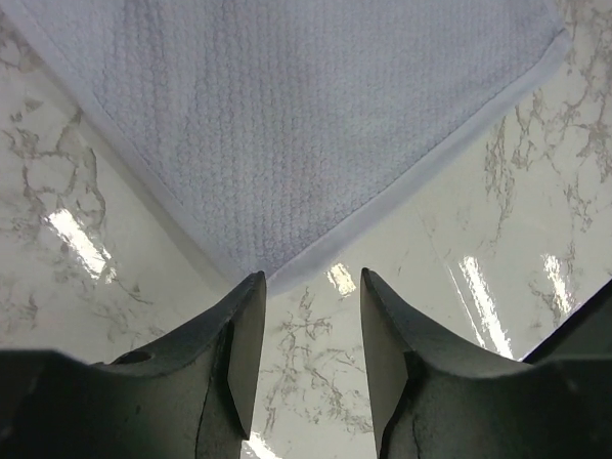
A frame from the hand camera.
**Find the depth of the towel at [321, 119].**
0.20 metres

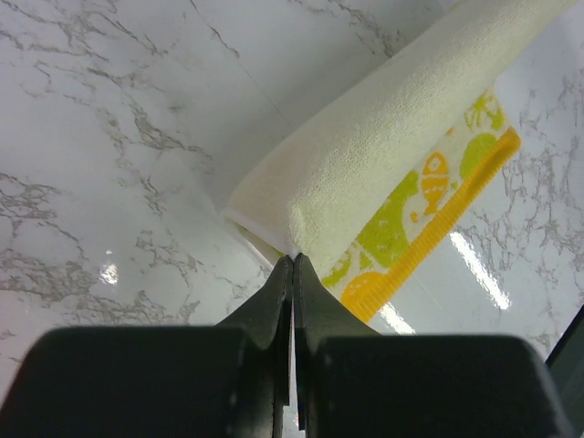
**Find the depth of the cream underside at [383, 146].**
0.16 metres

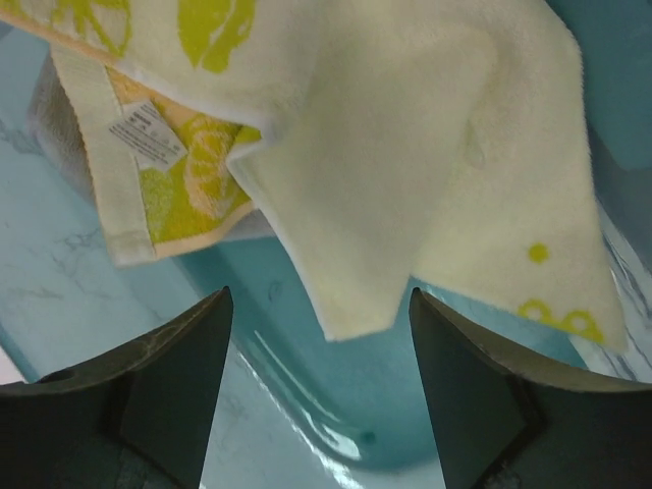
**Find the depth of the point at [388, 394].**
0.22 metres

